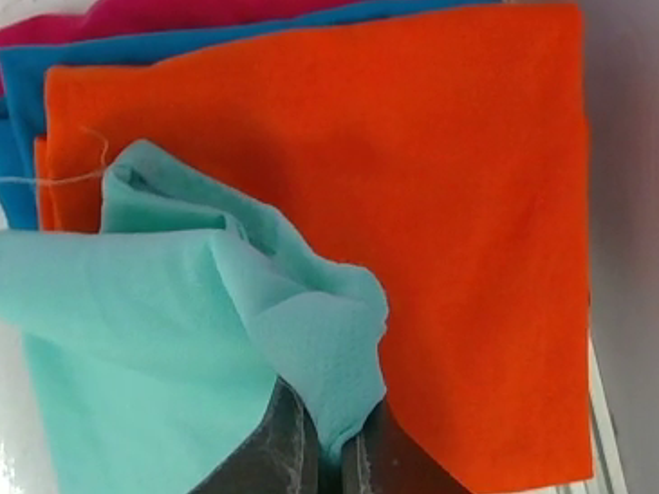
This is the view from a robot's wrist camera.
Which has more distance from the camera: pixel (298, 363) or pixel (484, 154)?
pixel (484, 154)

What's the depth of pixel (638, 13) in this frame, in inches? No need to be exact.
11 inches

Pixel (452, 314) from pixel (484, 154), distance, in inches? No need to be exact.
3 inches

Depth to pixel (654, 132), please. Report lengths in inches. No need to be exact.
12 inches

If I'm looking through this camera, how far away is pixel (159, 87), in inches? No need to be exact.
11 inches

